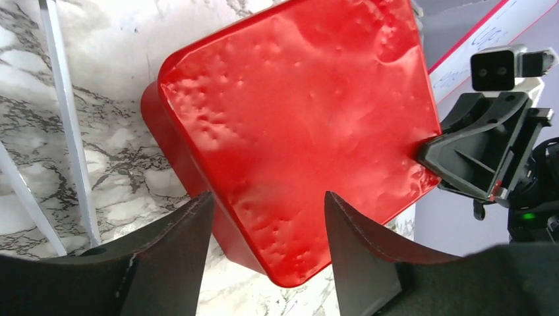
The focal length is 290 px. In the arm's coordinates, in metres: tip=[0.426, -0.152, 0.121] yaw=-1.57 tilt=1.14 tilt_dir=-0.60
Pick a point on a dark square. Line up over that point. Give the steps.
Dark square: at (494, 74)
Spot straight below the gripper: (230, 192)
Gap right in the picture ≈ 0.253 m
Gap up in the picture ≈ 0.106 m
Picture right, in the arm's axes = (cos(yaw), sin(yaw)) = (cos(-1.57), sin(-1.57)) = (0.001, -1.000)
Picture up, in the arm's axes = (-sin(yaw), cos(yaw)) = (1.000, 0.001)
Move = gap right × picture right + gap up × picture up = 0.253 × (0.001, -1.000) + 0.106 × (1.000, 0.001) = (0.106, -0.253) m
New position = tip + move = (0.426, -0.152) + (0.106, -0.253) = (0.532, -0.405) m
Length of the move = √(0.106² + (-0.253)²) = 0.274 m
Lined up already (within 0.02 m)? 0.274 ≥ 0.02, so no
